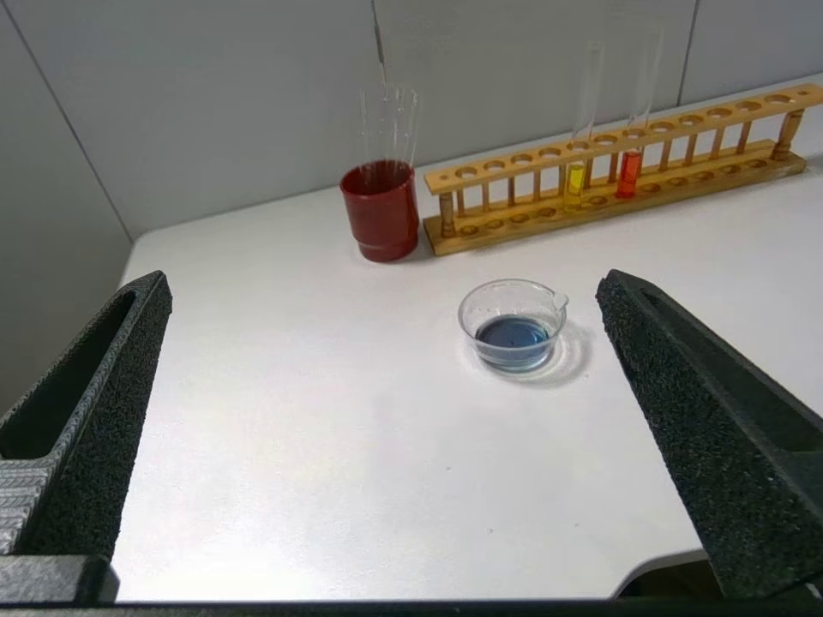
* **object width the dark red cup at column 370, row 181:** 73 mm
* **est. length of the dark red cup at column 370, row 181:** 112 mm
